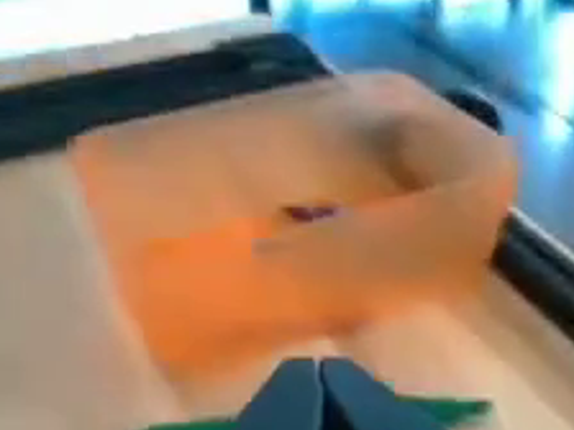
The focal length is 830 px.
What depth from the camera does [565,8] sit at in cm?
331.6

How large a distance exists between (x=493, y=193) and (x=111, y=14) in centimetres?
292.0

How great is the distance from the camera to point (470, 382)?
0.35 m

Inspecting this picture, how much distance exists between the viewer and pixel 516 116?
2561 mm

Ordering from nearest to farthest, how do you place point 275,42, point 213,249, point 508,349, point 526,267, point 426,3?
point 213,249
point 508,349
point 526,267
point 275,42
point 426,3

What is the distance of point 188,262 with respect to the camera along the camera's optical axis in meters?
0.33

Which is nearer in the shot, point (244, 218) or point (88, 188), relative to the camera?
point (88, 188)

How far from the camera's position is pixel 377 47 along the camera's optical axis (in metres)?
3.05

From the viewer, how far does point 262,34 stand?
0.65 metres

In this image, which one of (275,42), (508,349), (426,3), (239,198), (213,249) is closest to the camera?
(213,249)

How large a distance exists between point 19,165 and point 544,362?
13.12 inches

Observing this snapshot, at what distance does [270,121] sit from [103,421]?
0.19 meters

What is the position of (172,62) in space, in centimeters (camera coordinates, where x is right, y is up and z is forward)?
(-8.5, 11.2, 61.6)

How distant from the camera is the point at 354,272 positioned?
36.5 cm

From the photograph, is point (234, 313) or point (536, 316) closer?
point (234, 313)

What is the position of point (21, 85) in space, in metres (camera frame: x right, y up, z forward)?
(-0.190, 0.092, 0.588)

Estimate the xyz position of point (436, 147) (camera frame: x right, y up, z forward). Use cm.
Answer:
(7.8, 3.5, 44.2)

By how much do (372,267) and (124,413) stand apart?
0.12 m

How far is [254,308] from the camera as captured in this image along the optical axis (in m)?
0.35

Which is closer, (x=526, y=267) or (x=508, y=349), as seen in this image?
(x=508, y=349)

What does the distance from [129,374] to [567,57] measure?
2.84 metres

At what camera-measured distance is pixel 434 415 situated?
324 mm

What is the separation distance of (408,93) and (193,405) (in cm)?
22.3
